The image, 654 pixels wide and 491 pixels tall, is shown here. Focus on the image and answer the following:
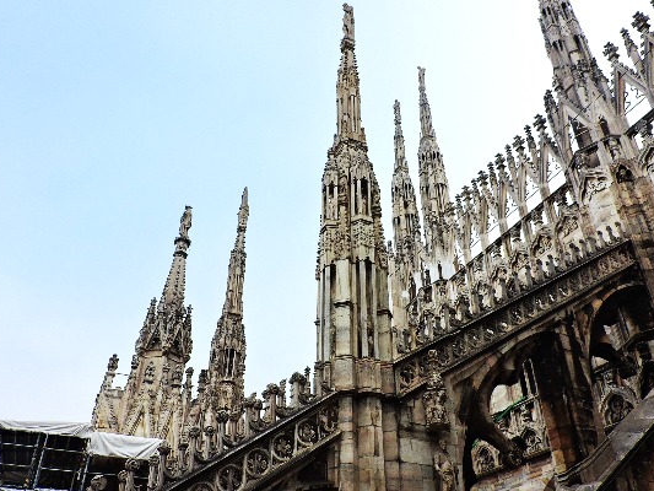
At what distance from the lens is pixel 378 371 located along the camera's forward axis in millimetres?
9183

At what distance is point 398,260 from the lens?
2932 cm

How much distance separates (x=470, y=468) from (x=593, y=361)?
8.04 meters

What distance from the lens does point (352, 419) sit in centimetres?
854

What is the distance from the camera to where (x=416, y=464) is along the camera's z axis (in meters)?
8.49

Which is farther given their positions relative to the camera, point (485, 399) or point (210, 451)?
point (485, 399)

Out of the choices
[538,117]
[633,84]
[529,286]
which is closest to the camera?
[529,286]

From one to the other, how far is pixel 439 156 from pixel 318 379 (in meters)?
24.4

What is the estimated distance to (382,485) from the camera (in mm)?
8035

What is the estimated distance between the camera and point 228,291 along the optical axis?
27854 mm

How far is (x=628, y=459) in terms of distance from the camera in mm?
9449

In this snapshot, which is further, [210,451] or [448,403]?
[448,403]

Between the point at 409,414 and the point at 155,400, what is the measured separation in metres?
16.1

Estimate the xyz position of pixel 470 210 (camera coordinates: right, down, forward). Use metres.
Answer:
(6.31, -1.54, 25.12)

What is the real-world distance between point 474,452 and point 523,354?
20.5 ft

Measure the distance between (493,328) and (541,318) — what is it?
1357 mm

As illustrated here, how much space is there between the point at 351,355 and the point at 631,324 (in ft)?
27.0

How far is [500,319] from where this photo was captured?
10.8m

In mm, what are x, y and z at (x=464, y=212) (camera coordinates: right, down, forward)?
(6115, -1446, 25452)

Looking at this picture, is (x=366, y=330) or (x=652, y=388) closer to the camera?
(x=366, y=330)

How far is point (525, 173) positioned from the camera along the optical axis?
21912 mm

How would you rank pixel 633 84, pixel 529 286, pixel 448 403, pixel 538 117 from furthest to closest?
pixel 538 117 > pixel 633 84 > pixel 529 286 > pixel 448 403

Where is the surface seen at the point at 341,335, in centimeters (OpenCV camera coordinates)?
(24, 147, 937)
